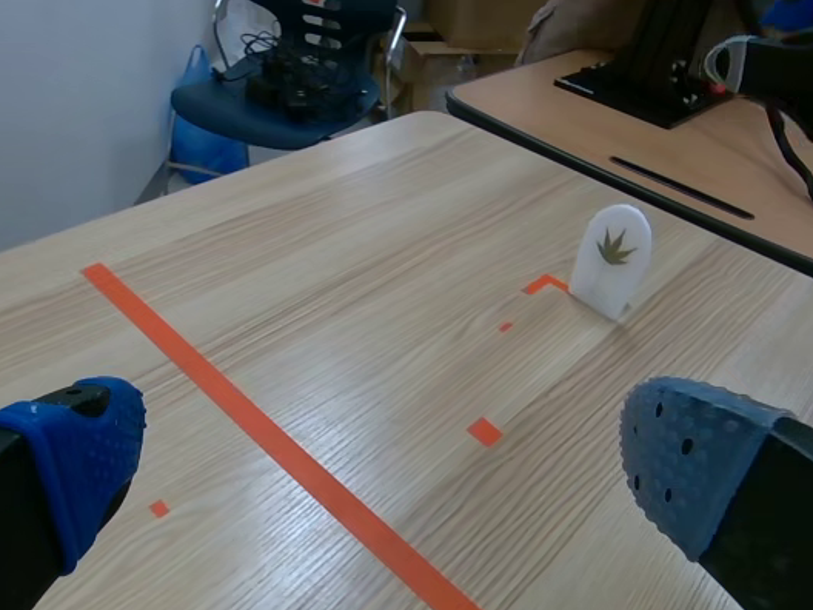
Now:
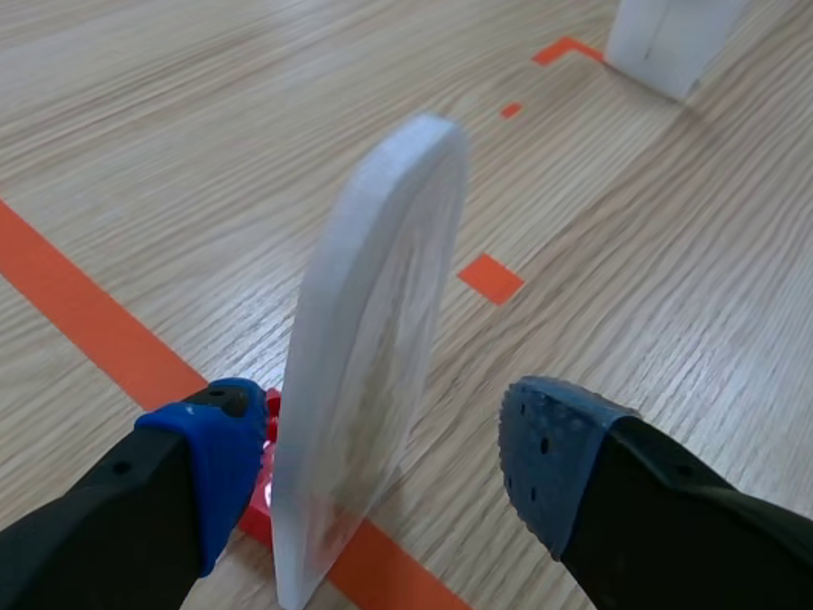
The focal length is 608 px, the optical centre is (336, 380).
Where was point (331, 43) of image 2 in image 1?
[399, 281]
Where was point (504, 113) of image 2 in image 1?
[501, 328]
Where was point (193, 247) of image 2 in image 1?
[326, 409]
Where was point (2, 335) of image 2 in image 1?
[237, 451]
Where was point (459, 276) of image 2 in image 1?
[467, 430]
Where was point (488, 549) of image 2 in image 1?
[472, 568]
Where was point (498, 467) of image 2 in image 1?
[480, 530]
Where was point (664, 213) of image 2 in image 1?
[592, 395]
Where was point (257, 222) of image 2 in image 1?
[359, 396]
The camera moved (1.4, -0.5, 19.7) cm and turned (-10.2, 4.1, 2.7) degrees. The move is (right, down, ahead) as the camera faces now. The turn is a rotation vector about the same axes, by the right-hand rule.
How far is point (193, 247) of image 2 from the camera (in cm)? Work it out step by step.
Match in image 1: (326, 409)
Lens distortion: small
With the camera's turn undone = (326, 409) rotated by (10.2, -4.1, -2.7) degrees = (281, 302)
Disparity in x = 281 − 193 = 88 px
Pixels from centre = 281 − 336 = -55 px
Depth = (focal length × move right − pixels from centre × move ahead) / disparity = (608 × 1.4 − (-55) × 19.7) / 88 = (851.2 − (-1083.5)) / 88 = 1934.7 / 88 = 22.0 cm
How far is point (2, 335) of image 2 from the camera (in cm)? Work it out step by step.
Match in image 1: (237, 451)
Lens distortion: small
With the camera's turn undone = (237, 451) rotated by (10.2, -4.1, -2.7) degrees = (193, 348)
Disparity in x = 193 − 2 = 191 px
Pixels from centre = 193 − 336 = -143 px
Depth = (focal length × move right − pixels from centre × move ahead) / disparity = (608 × 1.4 − (-143) × 19.7) / 191 = (851.2 − (-2817.1)) / 191 = 3668.3 / 191 = 19.2 cm
